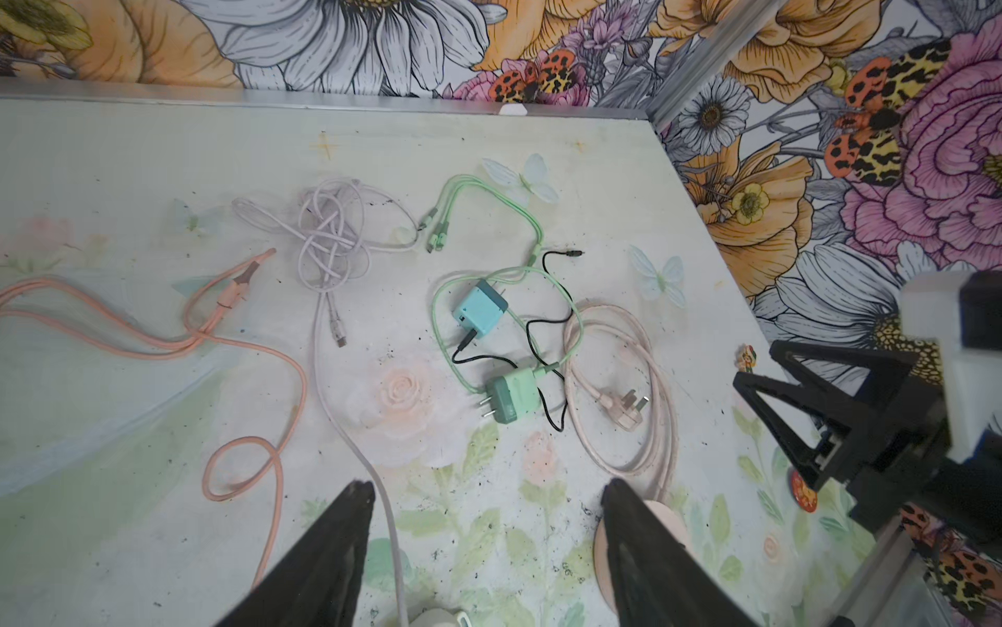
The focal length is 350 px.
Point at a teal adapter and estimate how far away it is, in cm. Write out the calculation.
Pixel: (478, 314)
Edge pixels: (465, 329), (497, 292)
Span in pixels = √((497 − 465)² + (329 − 292)²) = 49 px
Physical span ≈ 5.0 cm
Distance = focal length × physical span ÷ span in pixels = 350 × 5.0 ÷ 49 = 35.7 cm
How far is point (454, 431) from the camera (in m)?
0.335
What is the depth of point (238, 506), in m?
0.261
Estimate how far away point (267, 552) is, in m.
0.257
